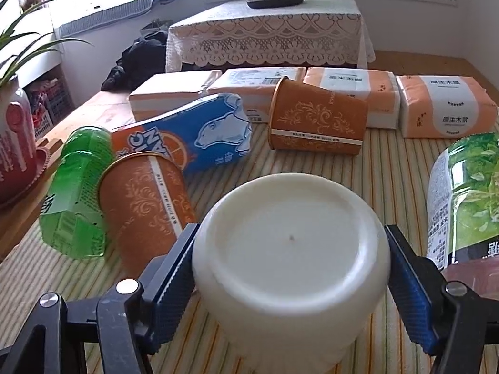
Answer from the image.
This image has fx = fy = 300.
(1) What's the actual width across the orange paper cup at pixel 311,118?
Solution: Roughly 0.06 m
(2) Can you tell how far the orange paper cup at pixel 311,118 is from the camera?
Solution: Roughly 0.26 m
